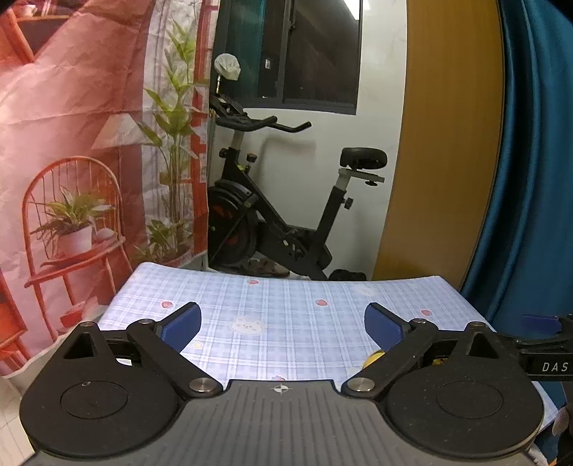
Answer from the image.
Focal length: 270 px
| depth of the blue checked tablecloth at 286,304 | 57.1 cm |
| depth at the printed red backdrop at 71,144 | 56.9 cm |
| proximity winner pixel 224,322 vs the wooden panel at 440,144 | Pixel 224,322 |
